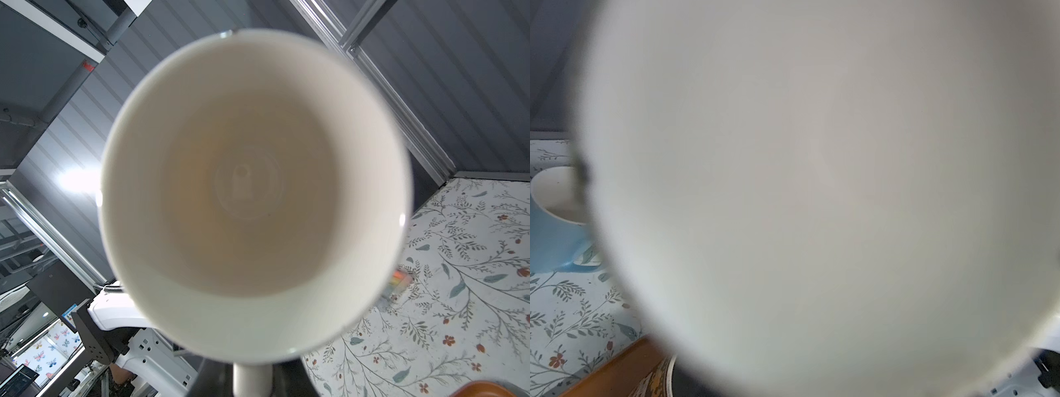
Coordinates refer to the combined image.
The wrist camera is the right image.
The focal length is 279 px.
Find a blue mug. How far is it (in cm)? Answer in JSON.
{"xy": [545, 228], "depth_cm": 29.1}
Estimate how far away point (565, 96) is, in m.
0.465
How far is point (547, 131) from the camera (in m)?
0.470
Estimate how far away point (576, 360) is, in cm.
30.5
